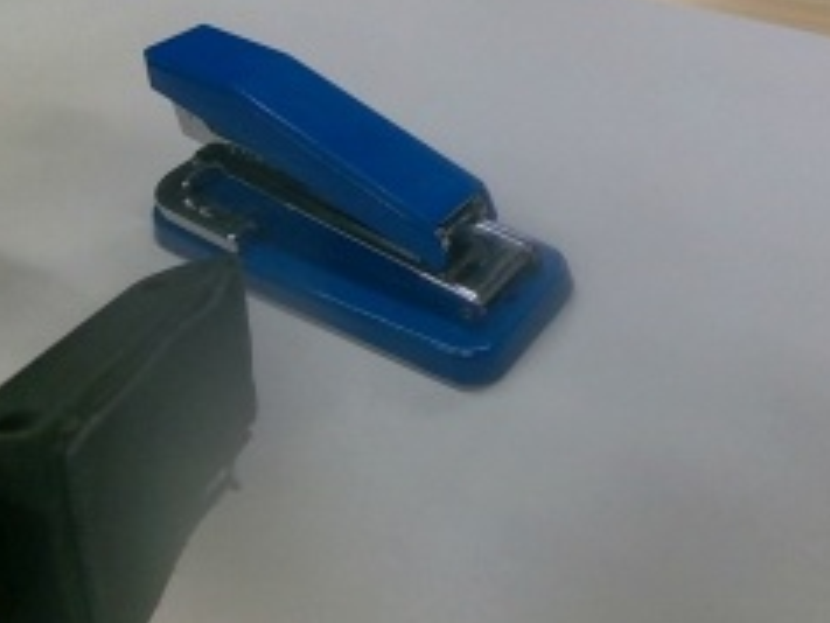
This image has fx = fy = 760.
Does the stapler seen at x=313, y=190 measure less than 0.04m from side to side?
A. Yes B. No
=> B
